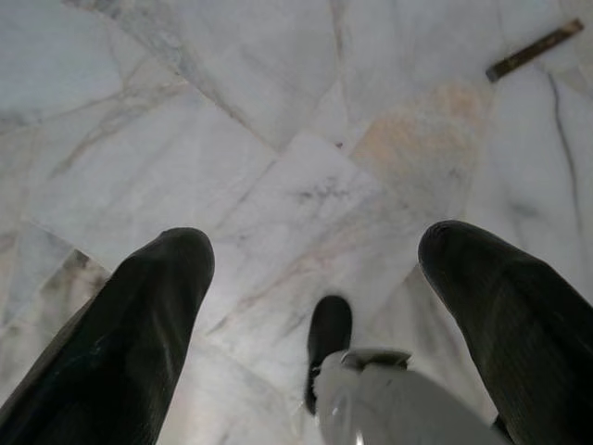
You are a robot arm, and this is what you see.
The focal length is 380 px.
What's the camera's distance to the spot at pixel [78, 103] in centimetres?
70.2cm.
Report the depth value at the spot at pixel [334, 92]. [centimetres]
69.5cm.
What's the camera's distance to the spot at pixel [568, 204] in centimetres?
66.2cm.
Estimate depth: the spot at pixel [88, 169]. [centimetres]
68.5cm.
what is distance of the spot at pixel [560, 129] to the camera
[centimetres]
67.9cm.
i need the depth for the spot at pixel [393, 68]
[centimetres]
69.9cm.
